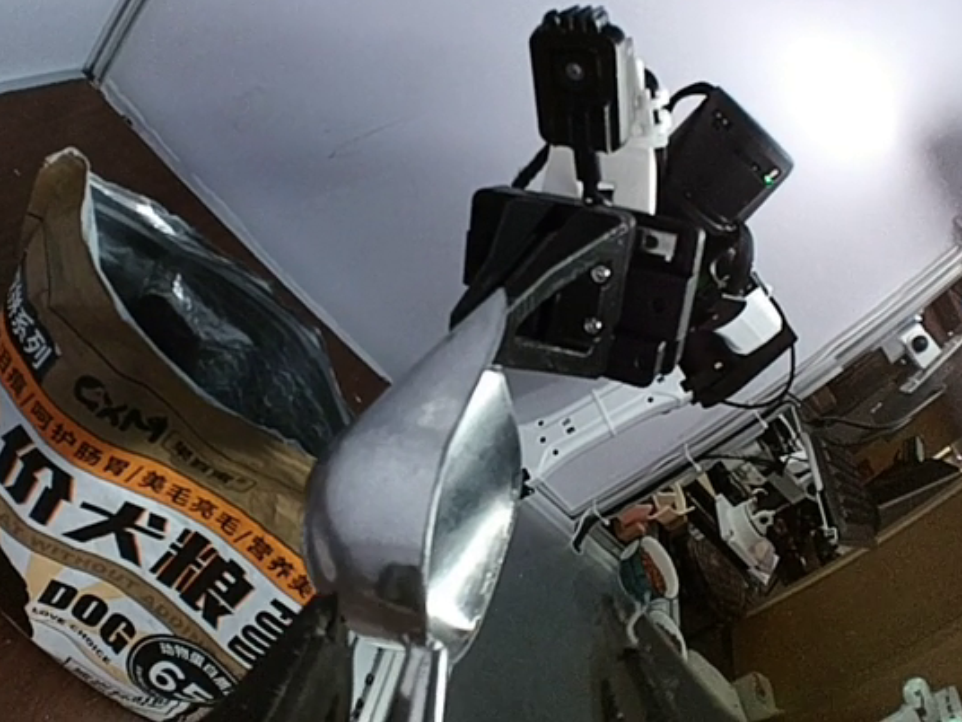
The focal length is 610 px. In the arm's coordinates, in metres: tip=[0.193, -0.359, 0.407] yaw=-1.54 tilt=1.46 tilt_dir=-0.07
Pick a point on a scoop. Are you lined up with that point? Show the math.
Scoop: pixel (411, 498)
Going straight down, the gripper lands at: (429, 645)
Gap right in the image: about -0.015 m
Gap up in the image: about 0.018 m
Image right, in the arm's axes = (cos(yaw), sin(yaw)) = (cos(-1.54), sin(-1.54)) = (0.031, -1.000)
Image up, in the arm's axes = (-sin(yaw), cos(yaw)) = (1.000, 0.031)
Move = gap right * image right + gap up * image up = -0.015 * (0.031, -1.000) + 0.018 * (1.000, 0.031) = (0.018, 0.016) m
Target = tip + move = (0.193, -0.359) + (0.018, 0.016) = (0.211, -0.343) m
Distance to move = sqrt(0.018^2 + 0.016^2) = 0.024 m
Lined up (within 0.02 m)? 0.024 >= 0.02, so no
